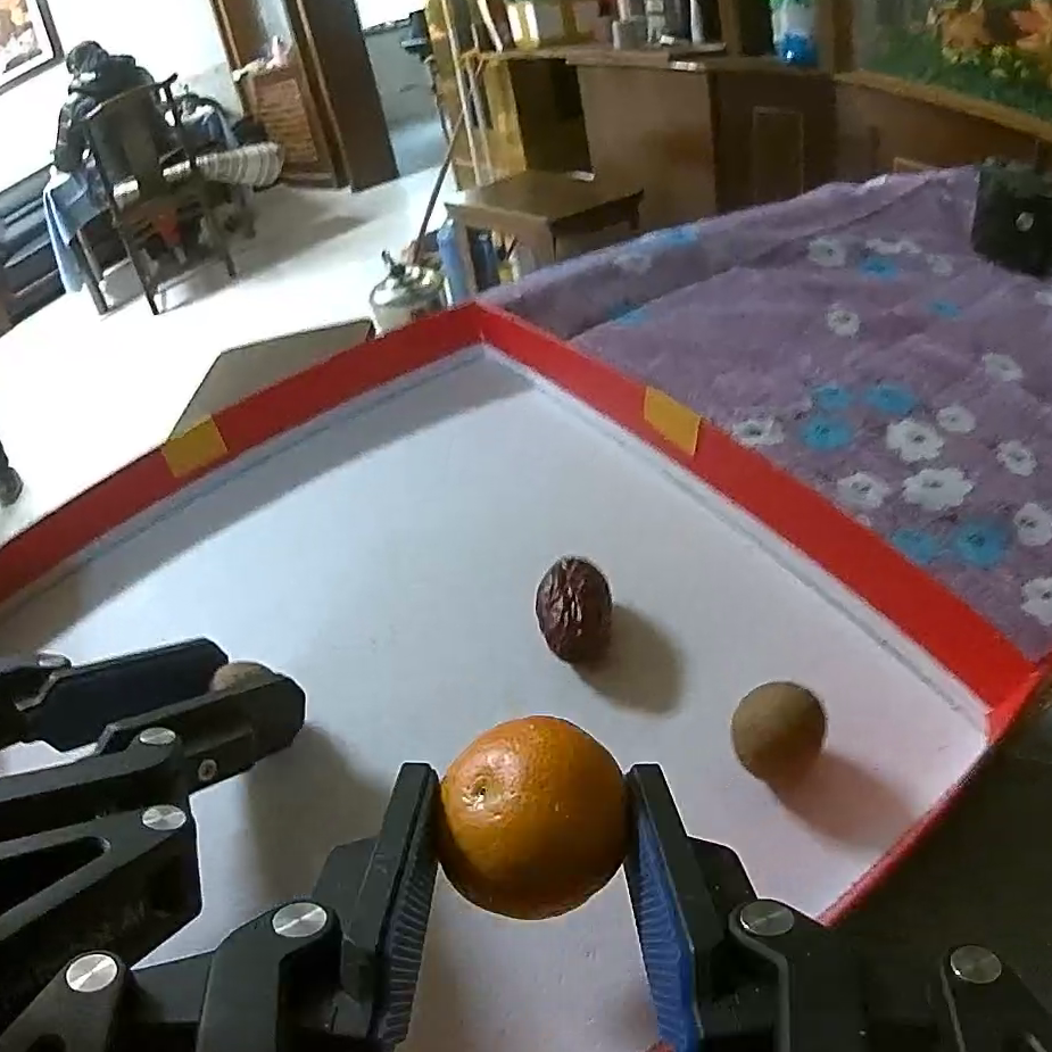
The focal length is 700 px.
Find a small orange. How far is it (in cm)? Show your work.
Pixel: (533, 798)
Edge pixels: (439, 817), (626, 817)
Apparent size = 626 - 439 = 187 px
Actual size ≈ 2.9 cm
Depth = focal length · actual size / apparent size = 700 · 2.9 / 187 = 10.9 cm
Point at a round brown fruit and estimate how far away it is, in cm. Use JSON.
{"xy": [780, 722], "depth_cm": 13.7}
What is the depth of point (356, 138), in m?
2.963
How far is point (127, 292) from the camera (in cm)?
282.1
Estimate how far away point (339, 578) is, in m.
0.214
